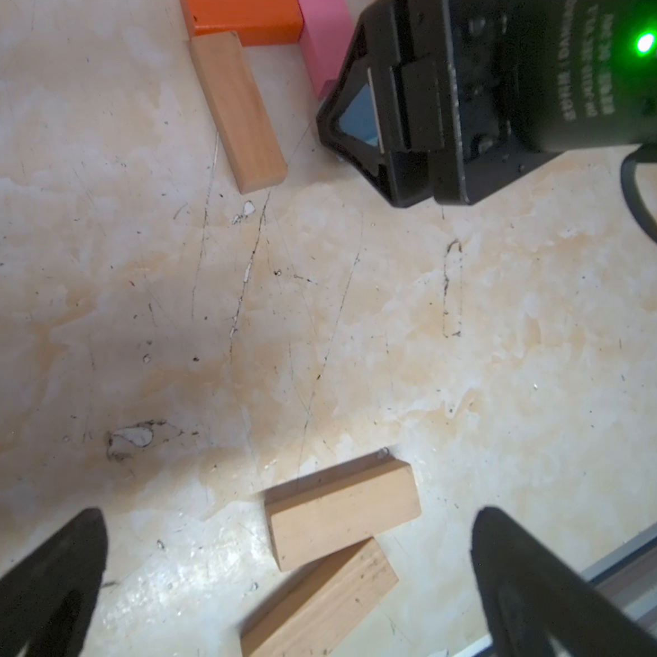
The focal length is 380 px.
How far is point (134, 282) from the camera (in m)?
0.181
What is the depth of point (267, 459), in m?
0.187
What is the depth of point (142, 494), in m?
0.171
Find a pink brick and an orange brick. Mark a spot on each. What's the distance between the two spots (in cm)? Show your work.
Pink brick: at (329, 22), depth ≈ 21.1 cm
Orange brick: at (257, 10), depth ≈ 20.0 cm
Gap across the image ≈ 3.9 cm
Depth gap = 21.1 - 20.0 = 1.1 cm
Distance = √(gap across the image² + depth gap²) = √(3.9² + 1.1²) = 4.1 cm
